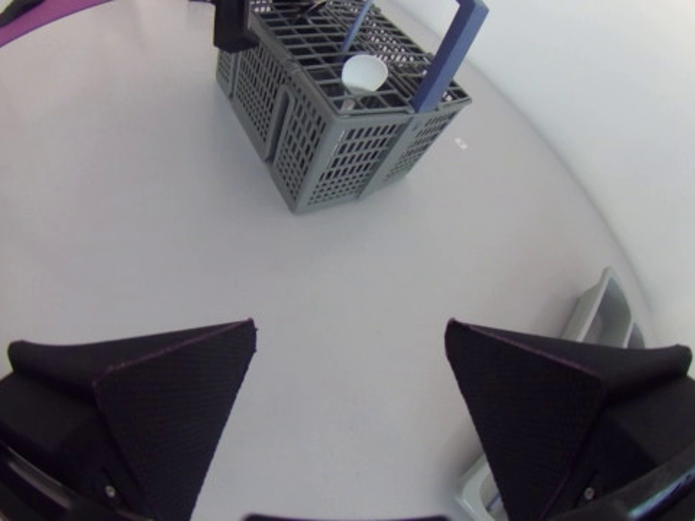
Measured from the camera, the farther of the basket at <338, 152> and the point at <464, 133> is the point at <464, 133>.
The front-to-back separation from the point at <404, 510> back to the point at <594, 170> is 11 in.
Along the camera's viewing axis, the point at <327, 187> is 10 in out.
